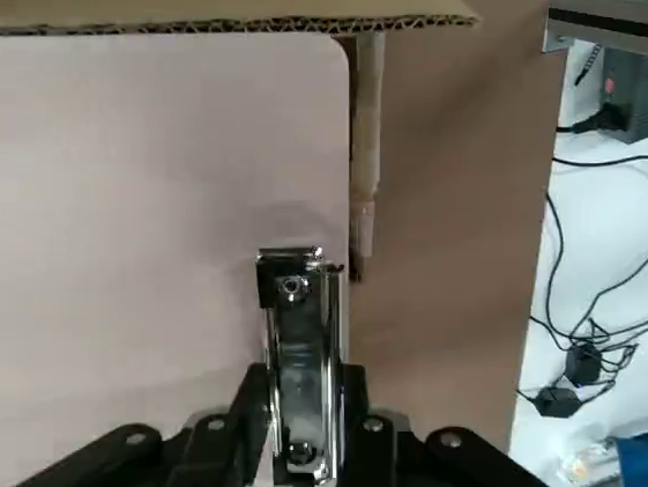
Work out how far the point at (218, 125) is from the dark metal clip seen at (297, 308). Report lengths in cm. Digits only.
6
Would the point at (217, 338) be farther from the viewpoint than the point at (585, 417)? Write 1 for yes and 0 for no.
0
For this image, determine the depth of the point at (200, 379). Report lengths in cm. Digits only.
16
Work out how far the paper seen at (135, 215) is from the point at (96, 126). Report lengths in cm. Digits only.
3
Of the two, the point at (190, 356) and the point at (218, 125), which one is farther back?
point at (190, 356)
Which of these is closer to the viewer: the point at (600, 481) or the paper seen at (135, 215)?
paper seen at (135, 215)
